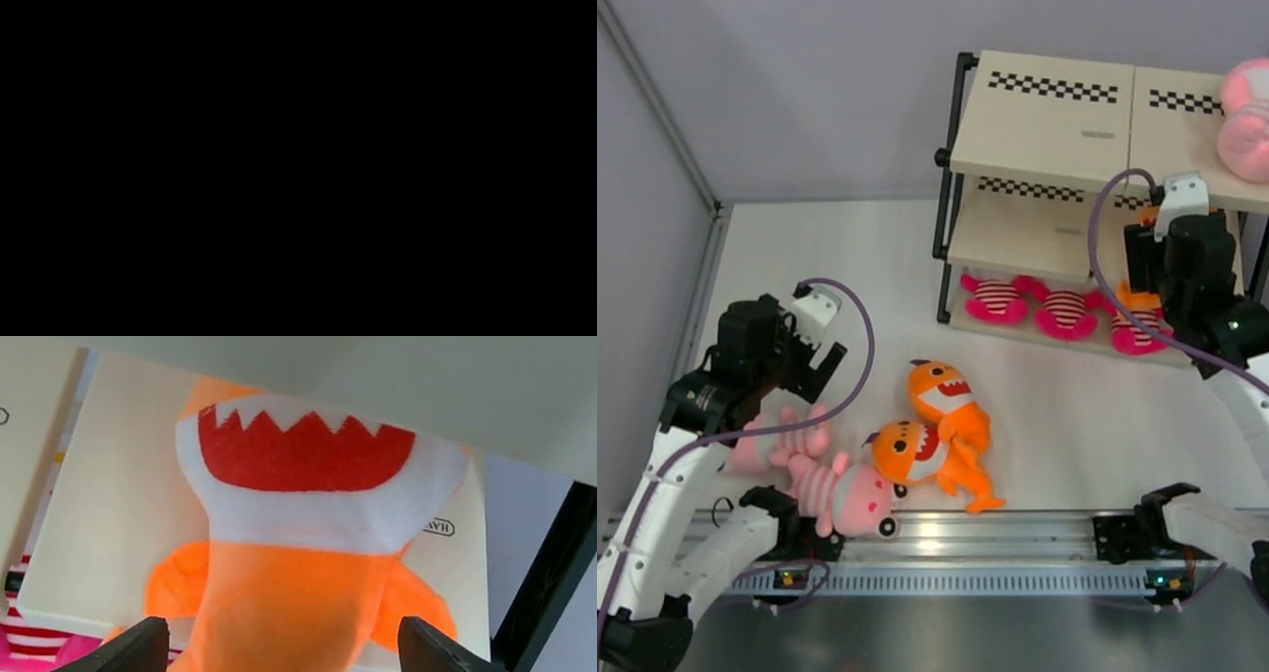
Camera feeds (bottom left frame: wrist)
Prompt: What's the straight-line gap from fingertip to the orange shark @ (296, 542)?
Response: Around 0.033 m, I'd say.

